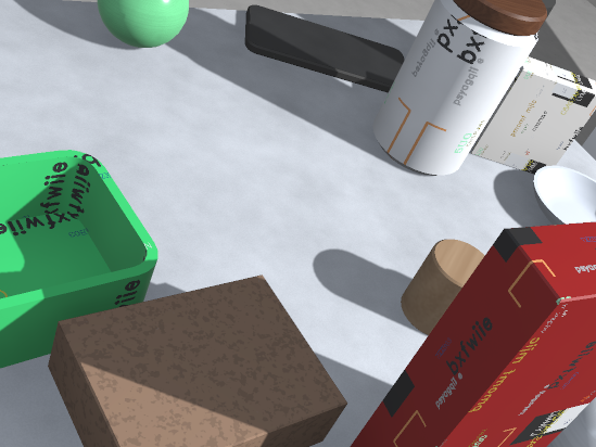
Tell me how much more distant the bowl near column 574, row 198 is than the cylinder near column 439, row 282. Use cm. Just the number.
20
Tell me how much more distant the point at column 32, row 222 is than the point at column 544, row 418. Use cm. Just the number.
7
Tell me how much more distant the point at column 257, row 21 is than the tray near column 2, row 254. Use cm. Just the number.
27
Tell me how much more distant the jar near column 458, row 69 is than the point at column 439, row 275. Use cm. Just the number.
9
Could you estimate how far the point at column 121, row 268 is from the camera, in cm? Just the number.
43
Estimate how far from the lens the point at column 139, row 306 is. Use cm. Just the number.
38
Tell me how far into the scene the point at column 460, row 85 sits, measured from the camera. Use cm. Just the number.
56
